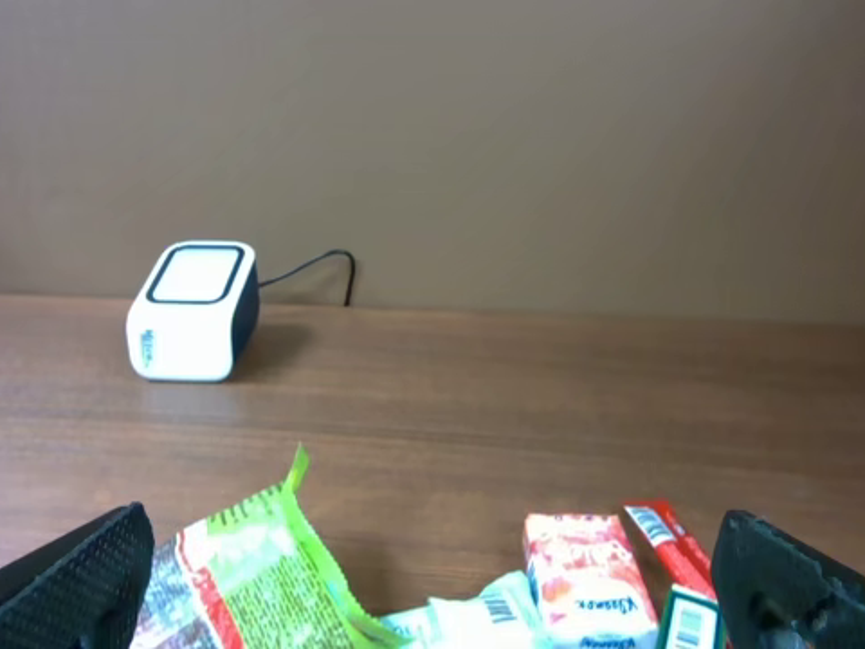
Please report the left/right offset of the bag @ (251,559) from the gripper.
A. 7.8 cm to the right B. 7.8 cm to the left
B
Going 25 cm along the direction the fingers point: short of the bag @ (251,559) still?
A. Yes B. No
B
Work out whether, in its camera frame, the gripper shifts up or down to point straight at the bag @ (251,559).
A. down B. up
A
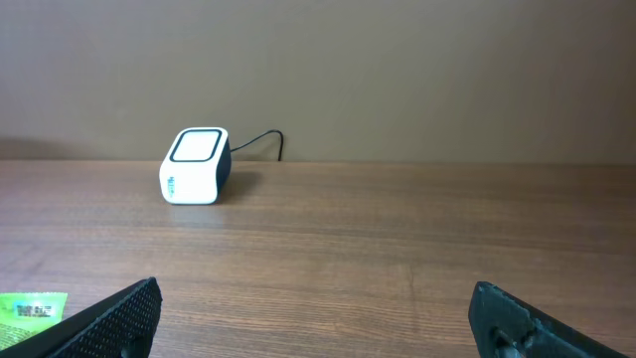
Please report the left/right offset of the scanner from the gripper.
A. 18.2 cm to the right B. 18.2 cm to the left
B
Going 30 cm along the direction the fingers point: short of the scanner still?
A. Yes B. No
A
